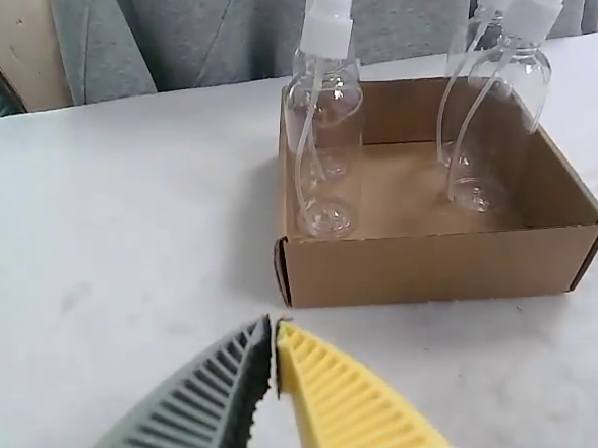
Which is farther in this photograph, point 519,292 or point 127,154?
point 127,154

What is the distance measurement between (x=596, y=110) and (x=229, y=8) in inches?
14.32

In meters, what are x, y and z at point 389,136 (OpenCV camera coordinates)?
(0.079, -0.077, 0.403)

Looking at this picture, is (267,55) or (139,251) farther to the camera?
(267,55)

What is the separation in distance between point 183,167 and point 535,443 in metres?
0.33

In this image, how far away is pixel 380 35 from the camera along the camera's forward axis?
49.9 cm

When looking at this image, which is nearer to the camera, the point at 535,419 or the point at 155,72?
the point at 535,419

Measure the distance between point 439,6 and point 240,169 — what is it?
0.28 metres

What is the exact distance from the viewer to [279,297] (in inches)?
11.43

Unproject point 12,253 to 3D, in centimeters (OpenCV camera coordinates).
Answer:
(-21.3, 2.2, 34.7)

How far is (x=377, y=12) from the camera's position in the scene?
480 mm

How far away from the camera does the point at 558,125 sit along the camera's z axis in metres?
0.40

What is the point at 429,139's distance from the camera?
1.326ft

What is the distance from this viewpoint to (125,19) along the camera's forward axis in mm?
491

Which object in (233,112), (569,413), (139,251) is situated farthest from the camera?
(233,112)

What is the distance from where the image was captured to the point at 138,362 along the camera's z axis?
262 mm

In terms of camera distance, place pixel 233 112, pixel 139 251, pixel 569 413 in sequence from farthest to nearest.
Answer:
pixel 233 112, pixel 139 251, pixel 569 413

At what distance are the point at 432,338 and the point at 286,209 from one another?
11.1 centimetres

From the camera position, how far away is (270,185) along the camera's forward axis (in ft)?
1.25

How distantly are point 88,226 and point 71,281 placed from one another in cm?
5.7

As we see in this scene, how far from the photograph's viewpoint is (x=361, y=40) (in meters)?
0.50

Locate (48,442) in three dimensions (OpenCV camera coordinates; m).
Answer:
(-0.129, 0.112, 0.236)

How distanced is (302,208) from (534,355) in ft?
0.53
